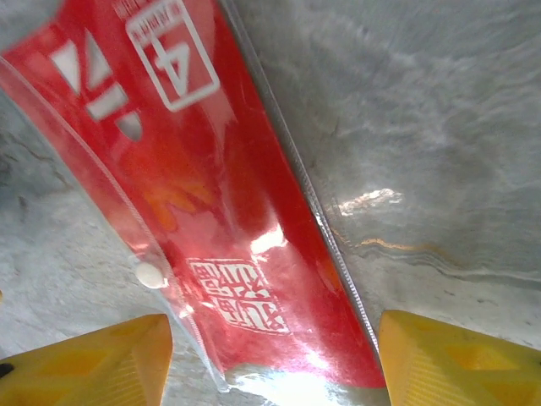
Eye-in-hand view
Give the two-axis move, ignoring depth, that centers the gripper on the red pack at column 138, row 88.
Left by 37 mm, up by 62 mm
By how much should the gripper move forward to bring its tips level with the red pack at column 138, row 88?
About 25 mm
